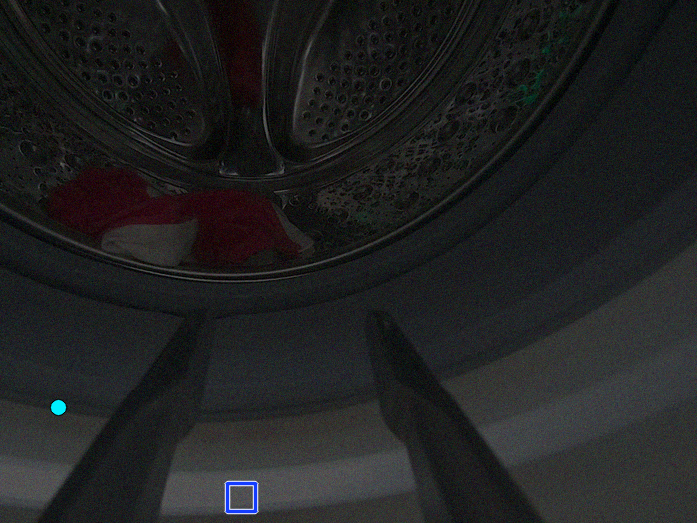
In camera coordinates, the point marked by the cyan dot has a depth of 12 centimeters.
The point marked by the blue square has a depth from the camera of 18 centimeters.
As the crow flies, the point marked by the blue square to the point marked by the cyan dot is 11 centimeters.
